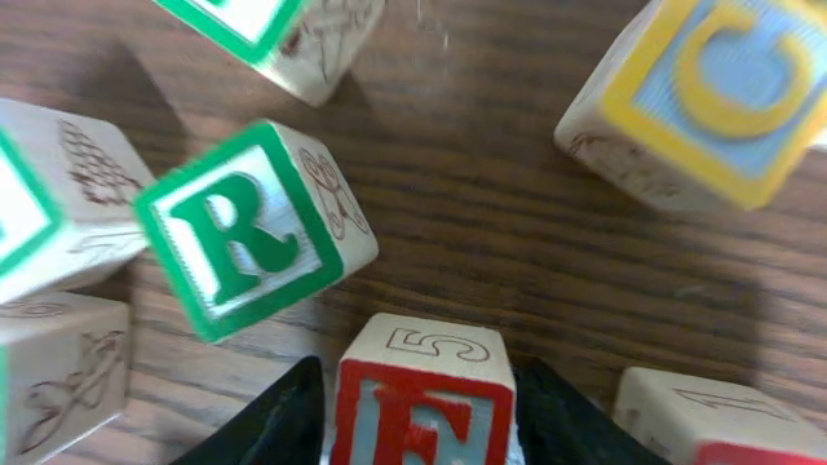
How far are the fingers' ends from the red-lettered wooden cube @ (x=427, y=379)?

2.9 centimetres

